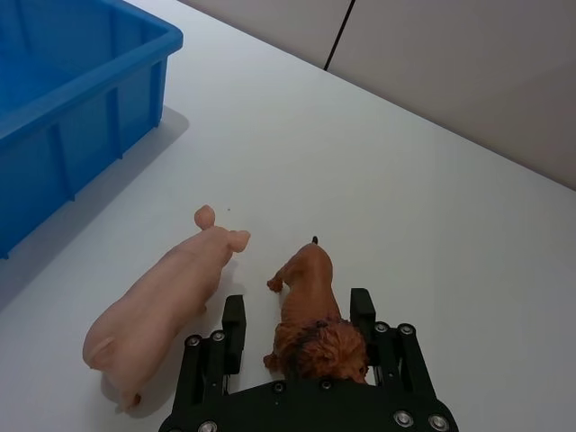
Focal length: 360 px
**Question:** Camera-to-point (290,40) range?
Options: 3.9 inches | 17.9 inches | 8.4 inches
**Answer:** 17.9 inches

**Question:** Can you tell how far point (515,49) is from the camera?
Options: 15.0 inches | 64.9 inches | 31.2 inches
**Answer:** 15.0 inches

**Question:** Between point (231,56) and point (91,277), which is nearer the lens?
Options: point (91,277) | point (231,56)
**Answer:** point (91,277)

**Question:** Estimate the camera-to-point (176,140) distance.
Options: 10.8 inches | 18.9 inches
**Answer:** 10.8 inches

